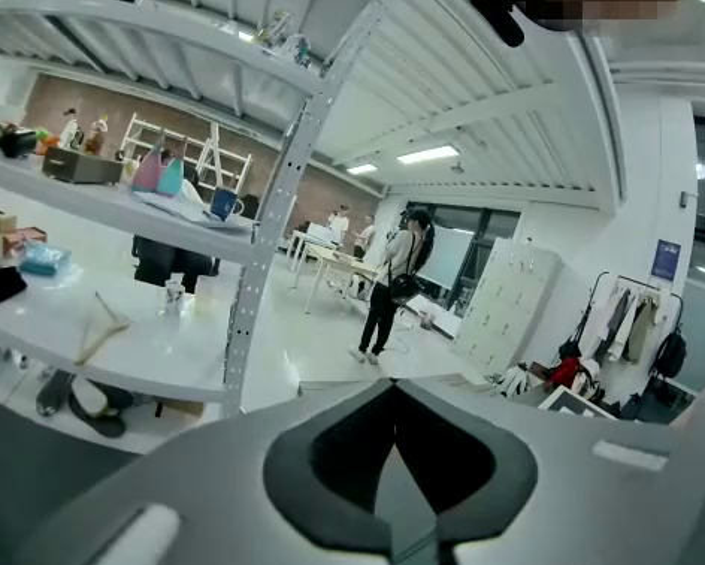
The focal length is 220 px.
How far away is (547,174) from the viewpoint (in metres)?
2.204

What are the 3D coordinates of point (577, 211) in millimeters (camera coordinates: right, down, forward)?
(3121, -998, 2138)

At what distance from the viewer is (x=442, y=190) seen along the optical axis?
429.1 cm

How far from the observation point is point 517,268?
2.483 meters

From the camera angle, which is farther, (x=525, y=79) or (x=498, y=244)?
(x=498, y=244)

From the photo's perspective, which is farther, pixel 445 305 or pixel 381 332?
pixel 445 305

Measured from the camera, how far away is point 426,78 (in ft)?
5.611

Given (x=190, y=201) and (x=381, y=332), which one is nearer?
(x=190, y=201)

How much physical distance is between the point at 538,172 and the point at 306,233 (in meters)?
4.347

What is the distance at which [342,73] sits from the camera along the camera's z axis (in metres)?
0.426

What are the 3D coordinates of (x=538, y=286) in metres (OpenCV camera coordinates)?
(2.284, 0.071, 2.223)

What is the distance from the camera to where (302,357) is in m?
1.972

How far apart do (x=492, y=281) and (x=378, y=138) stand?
3046mm

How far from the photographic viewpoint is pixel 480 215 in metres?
3.892

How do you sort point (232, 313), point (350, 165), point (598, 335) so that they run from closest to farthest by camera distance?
point (232, 313), point (598, 335), point (350, 165)

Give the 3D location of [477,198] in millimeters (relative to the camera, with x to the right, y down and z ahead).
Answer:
(2309, -1605, 3657)

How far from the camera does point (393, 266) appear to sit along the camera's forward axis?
2.004 m

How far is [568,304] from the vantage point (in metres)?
2.145

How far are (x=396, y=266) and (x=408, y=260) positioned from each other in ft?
0.395

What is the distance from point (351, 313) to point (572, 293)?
10.508 ft

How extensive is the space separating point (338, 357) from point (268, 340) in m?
0.677

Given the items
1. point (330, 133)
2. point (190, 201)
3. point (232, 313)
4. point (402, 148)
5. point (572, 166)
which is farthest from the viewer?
point (330, 133)

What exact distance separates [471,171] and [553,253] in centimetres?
203.9
